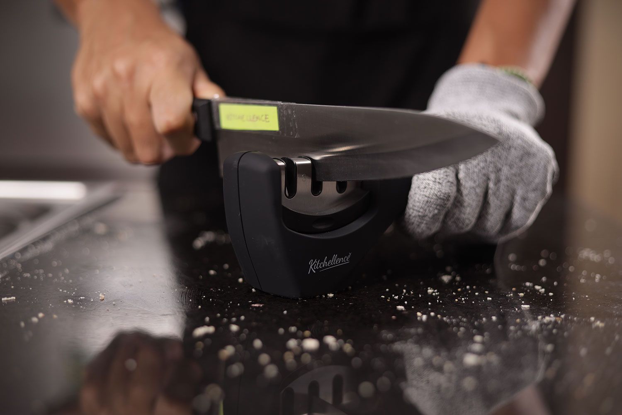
**Question:** Give me the range from the camera to the green label on blade. Roughly is fine. Don't use digits.
**Answer:** fifty-five centimetres

**Question:** How wide should I open the fingers to get around the gray cut-resistant glove? Roughly is fine. Don't use digits.
**Answer:** ten centimetres

**Question:** What's the distance from my viewpoint to the gray cut-resistant glove? Roughly is fine. Don't use digits.
**Answer:** fifty-three centimetres

**Question:** Need to know how long the green label on blade is before moving on. Roughly is fine. Don't use digits.
**Answer:** four centimetres

**Question:** How far off is the black knife handle at (202, 119) from whoever took this picture? Roughly is fine. Don't use digits.
**Answer:** sixty centimetres

**Question:** How far is it from the black knife handle at (202, 119) over to the knife sharpener at (303, 222)? Roughly is fine. Don't use digits.
**Answer:** sixteen centimetres

**Question:** How wide does the hand have to open to take the chef's knife? Roughly is fine. Don't use digits.
**Answer:** four centimetres

**Question:** How far do you reckon the chef's knife at (339, 137) is from the green label on blade at (248, 117)? Roughly is fine. Don't use digits.
**Answer:** nine centimetres

